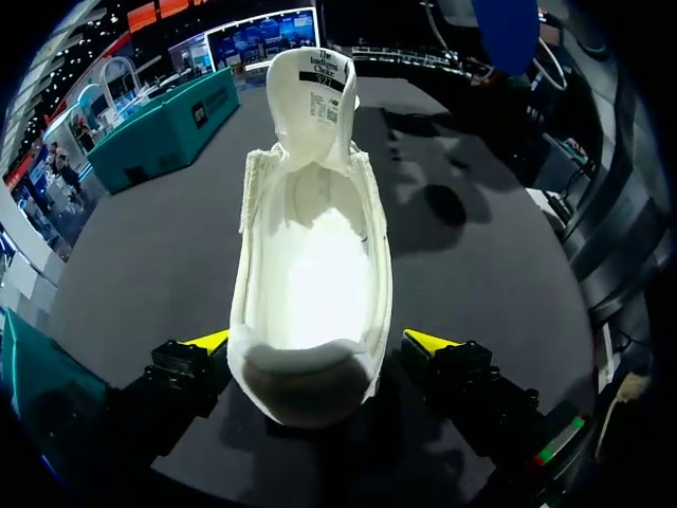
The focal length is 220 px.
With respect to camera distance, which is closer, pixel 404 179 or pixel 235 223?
pixel 235 223

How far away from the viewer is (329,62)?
0.10 m

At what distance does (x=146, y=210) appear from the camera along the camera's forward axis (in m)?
0.28

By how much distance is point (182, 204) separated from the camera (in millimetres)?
279

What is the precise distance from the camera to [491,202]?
24.9cm

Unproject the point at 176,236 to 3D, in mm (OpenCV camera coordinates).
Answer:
(-204, -22, 243)

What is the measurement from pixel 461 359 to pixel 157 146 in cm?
50.0

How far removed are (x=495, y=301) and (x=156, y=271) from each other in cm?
37.9

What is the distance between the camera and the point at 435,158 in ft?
1.01

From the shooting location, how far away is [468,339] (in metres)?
0.16

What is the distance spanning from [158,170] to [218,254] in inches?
12.22

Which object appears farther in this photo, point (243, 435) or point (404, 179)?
point (404, 179)

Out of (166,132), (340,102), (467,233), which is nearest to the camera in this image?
(340,102)

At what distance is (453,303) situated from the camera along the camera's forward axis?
0.582ft

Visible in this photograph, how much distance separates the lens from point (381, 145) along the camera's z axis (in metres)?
0.33

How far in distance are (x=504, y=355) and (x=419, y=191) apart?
0.21 metres

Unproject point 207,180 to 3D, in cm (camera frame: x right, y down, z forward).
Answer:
(-19.8, -11.7, 30.8)

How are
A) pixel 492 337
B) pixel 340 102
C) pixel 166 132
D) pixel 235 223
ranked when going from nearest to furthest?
pixel 340 102 < pixel 492 337 < pixel 235 223 < pixel 166 132

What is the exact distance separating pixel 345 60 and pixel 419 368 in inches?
6.44

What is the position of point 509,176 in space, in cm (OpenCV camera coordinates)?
(31.9, -13.8, 28.8)

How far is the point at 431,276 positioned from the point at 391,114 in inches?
15.82

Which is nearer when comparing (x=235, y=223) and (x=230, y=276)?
(x=230, y=276)

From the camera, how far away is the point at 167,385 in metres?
0.04
